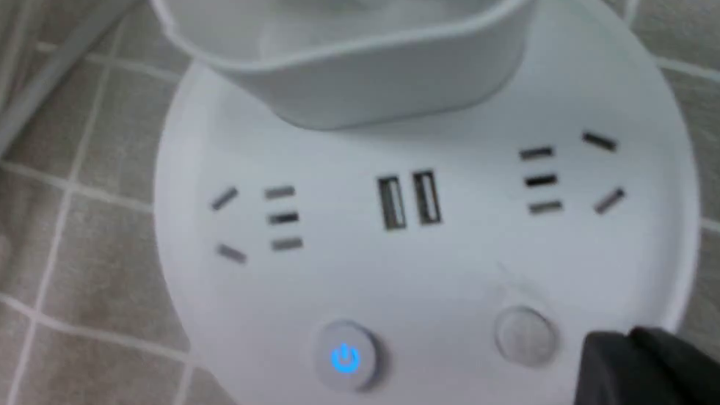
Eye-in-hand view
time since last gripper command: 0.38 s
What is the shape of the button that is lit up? The lit button is round.
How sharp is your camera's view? Somewhat blurry and soft
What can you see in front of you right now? A white panel with power sockets, two USB ports, two buttons and an open white container sits over a grey tiled surface.
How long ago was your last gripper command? 0.38 s ago
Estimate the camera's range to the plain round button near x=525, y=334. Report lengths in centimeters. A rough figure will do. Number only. 15
